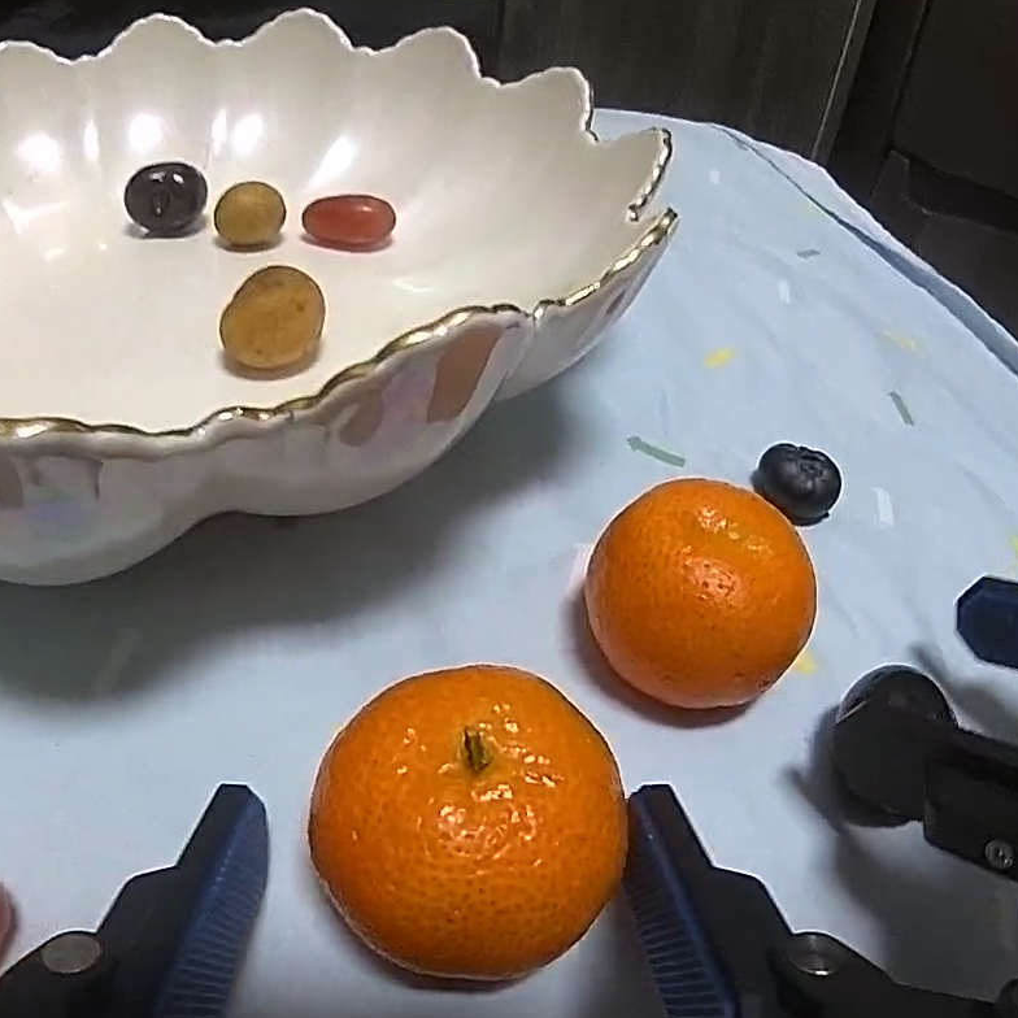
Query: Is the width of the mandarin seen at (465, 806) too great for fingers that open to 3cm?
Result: yes
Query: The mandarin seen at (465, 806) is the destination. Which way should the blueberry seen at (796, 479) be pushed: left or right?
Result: left
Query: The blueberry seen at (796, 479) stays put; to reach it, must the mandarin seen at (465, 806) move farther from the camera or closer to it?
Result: farther
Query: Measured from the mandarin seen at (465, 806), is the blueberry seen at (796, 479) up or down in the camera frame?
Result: up
